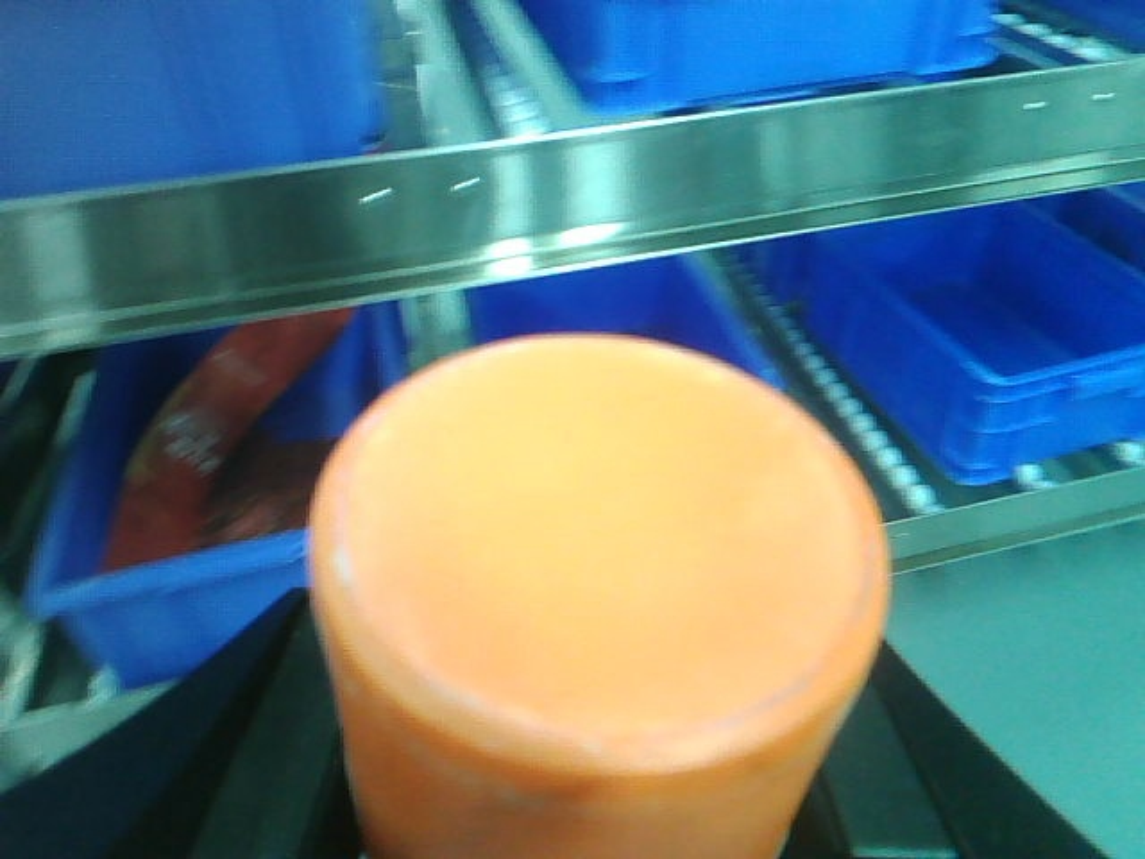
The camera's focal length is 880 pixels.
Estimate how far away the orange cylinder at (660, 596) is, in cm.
7.3
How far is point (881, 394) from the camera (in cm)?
113.0
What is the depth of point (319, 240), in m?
0.55
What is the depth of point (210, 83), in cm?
51.2
